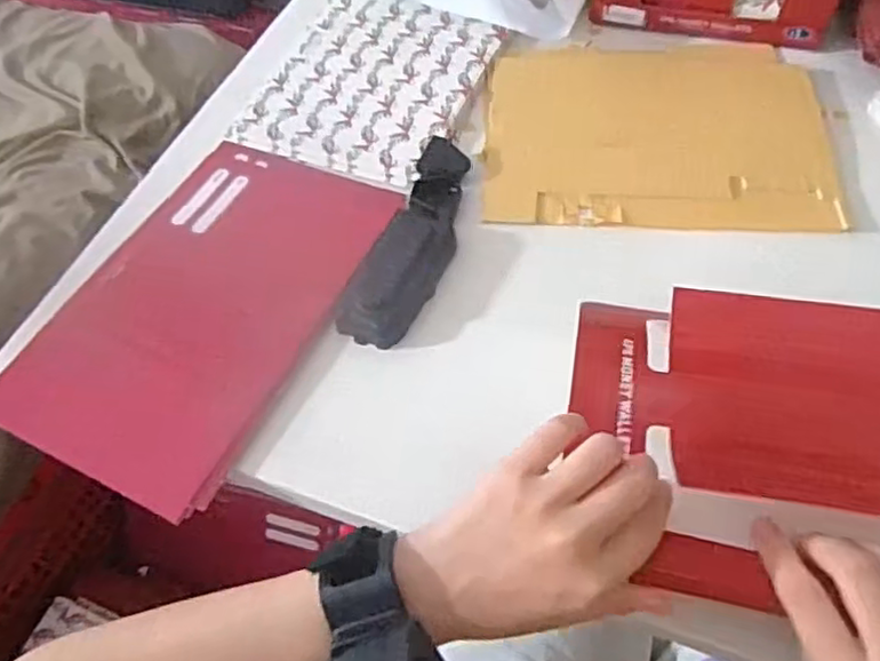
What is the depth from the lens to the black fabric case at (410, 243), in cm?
52.9
